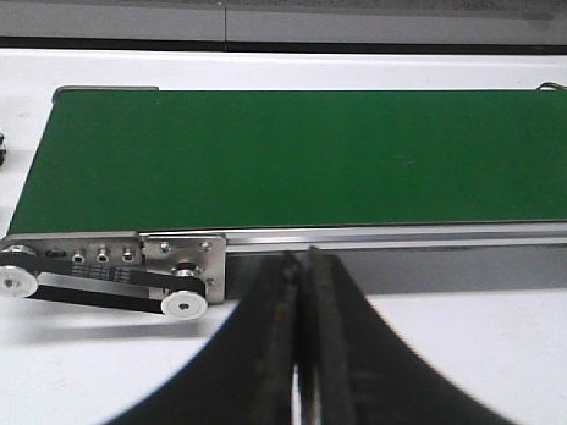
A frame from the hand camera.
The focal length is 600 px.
Question: Checking: how far is the spot at <267, 387> from my camera right now?
Answer: The camera is 2.9 in from the spot at <267, 387>.

Question: What distance is the spot at <97, 297> from the camera at?
Answer: Estimated at 14.7 in.

Question: From the camera's point of view, is the spot at <157, 369> or the spot at <124, 54> farther away?
Answer: The spot at <124, 54>, by depth.

Question: Check whether the distance from the camera to the spot at <214, 283> exceeds 30 in. Return a boolean.
Answer: false

Question: Camera-wise, the spot at <0, 305> or the spot at <22, 178>, which is closer?
Answer: The closer one is the spot at <0, 305>.

Question: Length of the straight line joining the spot at <267, 387> and the spot at <124, 54>?
Answer: It's about 23.9 in.

Question: distance from the spot at <22, 178> to the spot at <214, 283>?
Answer: 7.9 in or so.

